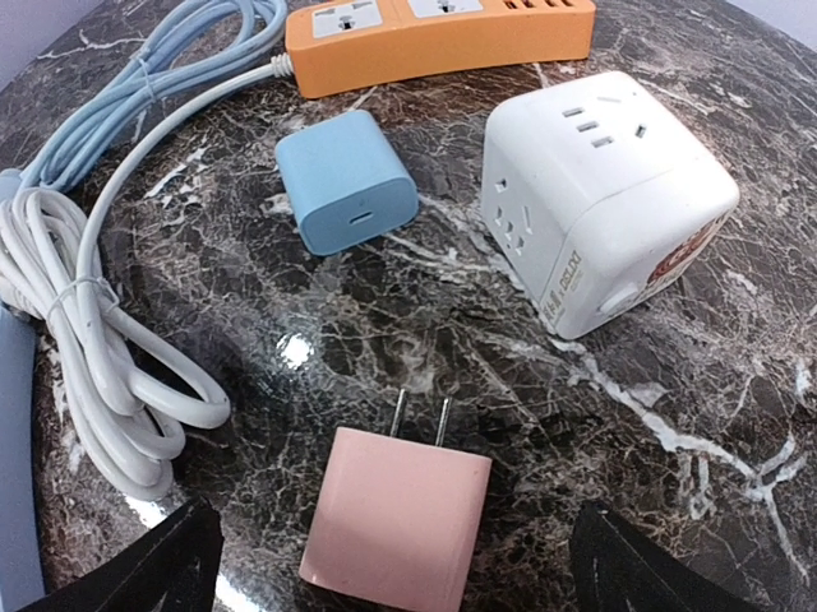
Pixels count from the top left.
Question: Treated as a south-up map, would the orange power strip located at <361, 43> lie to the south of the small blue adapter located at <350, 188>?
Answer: Yes

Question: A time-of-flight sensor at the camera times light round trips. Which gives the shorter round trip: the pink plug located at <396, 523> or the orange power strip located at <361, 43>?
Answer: The pink plug

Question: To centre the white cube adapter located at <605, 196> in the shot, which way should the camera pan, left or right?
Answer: Right

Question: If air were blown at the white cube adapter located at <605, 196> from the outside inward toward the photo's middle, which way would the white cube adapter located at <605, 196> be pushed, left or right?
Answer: Left

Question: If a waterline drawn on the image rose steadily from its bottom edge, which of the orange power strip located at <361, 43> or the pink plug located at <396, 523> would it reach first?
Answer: The pink plug

